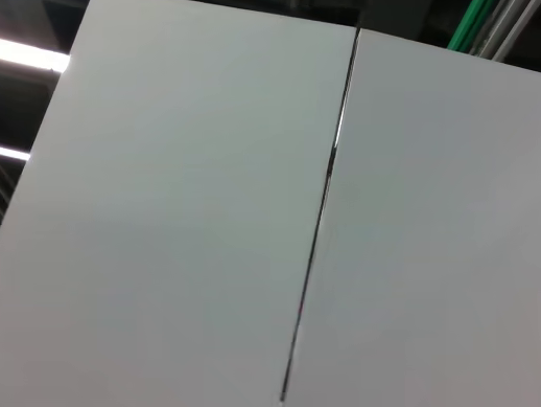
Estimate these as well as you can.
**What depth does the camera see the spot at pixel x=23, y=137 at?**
452.3 centimetres.

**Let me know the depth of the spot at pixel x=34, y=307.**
74.7 centimetres.

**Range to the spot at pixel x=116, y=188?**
81.5 centimetres.

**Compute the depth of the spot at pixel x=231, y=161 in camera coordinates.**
84.0 centimetres.

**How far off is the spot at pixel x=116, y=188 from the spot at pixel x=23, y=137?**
404.2 centimetres.

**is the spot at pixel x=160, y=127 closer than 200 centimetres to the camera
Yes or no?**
Yes.

